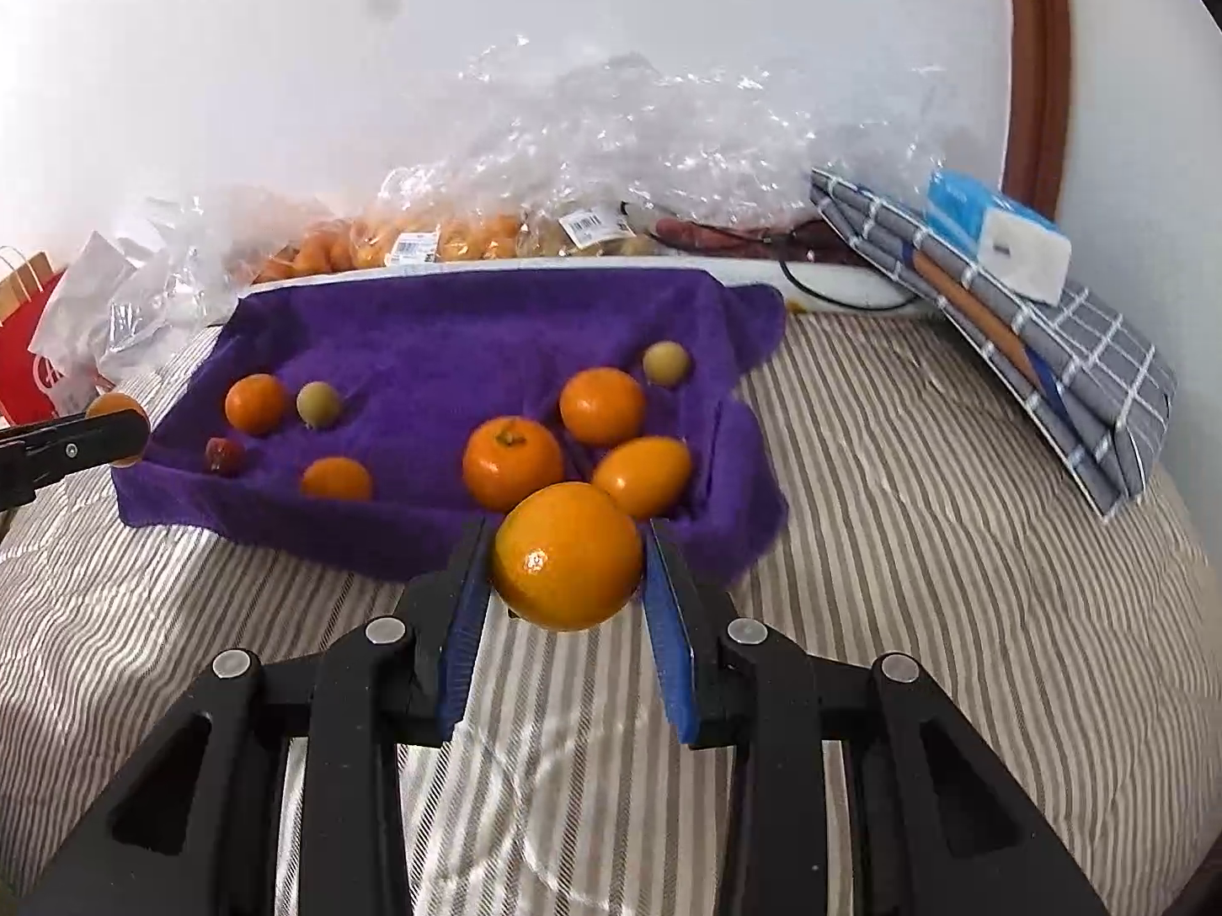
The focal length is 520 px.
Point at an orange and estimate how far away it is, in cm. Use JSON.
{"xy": [567, 563], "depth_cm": 10.0}
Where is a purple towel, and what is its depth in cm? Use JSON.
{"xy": [422, 358], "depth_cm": 32.8}
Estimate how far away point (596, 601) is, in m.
0.101
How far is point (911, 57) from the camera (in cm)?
34.5
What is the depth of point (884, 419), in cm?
25.0
